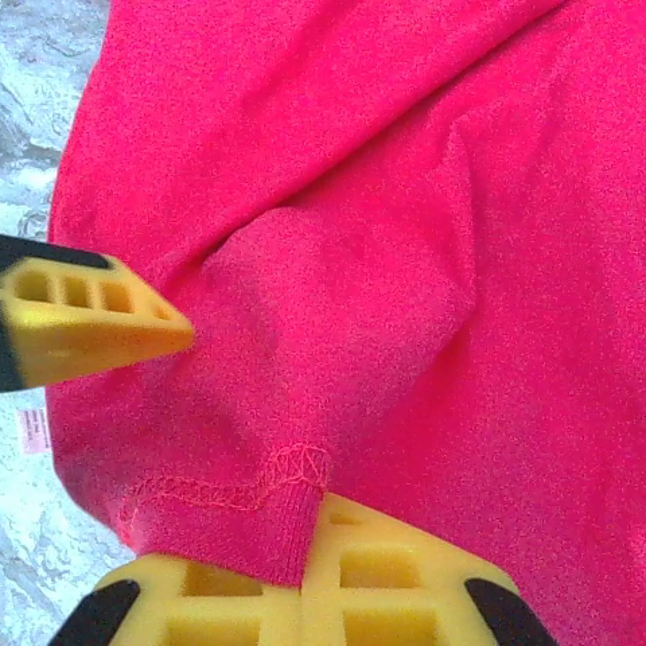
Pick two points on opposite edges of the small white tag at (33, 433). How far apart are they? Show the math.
Actual size ≈ 2.8 cm
Edges: (30, 409), (36, 453)
Size in the image = sqrt((36 - 30)^2 + (453 - 409)^2) = 44 px
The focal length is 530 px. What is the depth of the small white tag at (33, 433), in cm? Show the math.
Depth = focal length * actual size / size in the image = 530 * 2.8 / 44 = 33.7 cm
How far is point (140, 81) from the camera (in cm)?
33.9
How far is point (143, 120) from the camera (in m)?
0.329
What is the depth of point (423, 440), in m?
0.240
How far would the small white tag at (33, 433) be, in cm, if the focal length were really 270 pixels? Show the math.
Depth = focal length * actual size / size in the image = 270 * 2.8 / 44 = 17.2 cm
